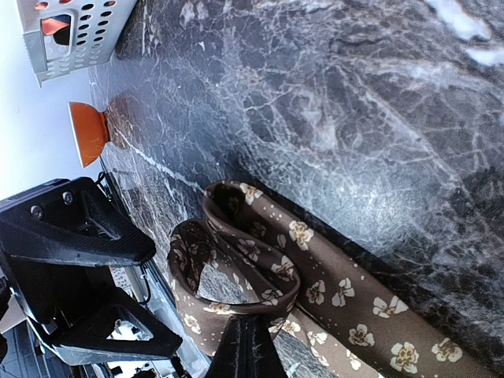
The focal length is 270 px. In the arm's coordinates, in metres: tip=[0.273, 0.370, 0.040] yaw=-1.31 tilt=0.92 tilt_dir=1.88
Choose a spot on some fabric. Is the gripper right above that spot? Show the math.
Fabric: pixel (298, 281)
Where the gripper would land: (277, 306)
Gap right in the image: about 0.004 m
Gap up in the image: about 0.015 m
Image right, in the arm's axes = (cos(yaw), sin(yaw)) = (cos(-1.31), sin(-1.31)) = (0.258, -0.966)
Image up, in the arm's axes = (-sin(yaw), cos(yaw)) = (0.966, 0.258)
Move = gap right * image right + gap up * image up = 0.004 * (0.258, -0.966) + 0.015 * (0.966, 0.258) = (0.016, 0.000) m
Goal = tip + move = (0.273, 0.370) + (0.016, 0.000) = (0.289, 0.370) m
Distance to move = sqrt(0.016^2 + 0.000^2) = 0.016 m
Lined up (within 0.02 m)? 0.016 < 0.02, so yes
